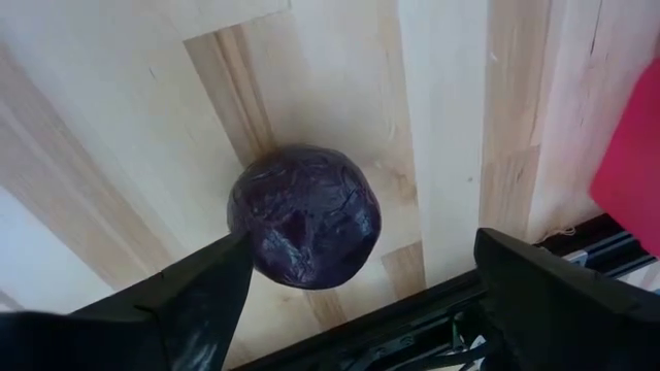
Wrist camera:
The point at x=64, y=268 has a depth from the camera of 162 mm.
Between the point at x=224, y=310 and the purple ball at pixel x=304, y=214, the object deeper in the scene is the purple ball at pixel x=304, y=214.
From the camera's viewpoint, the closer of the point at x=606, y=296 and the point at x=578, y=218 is the point at x=606, y=296.
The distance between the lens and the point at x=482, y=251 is 103 mm.
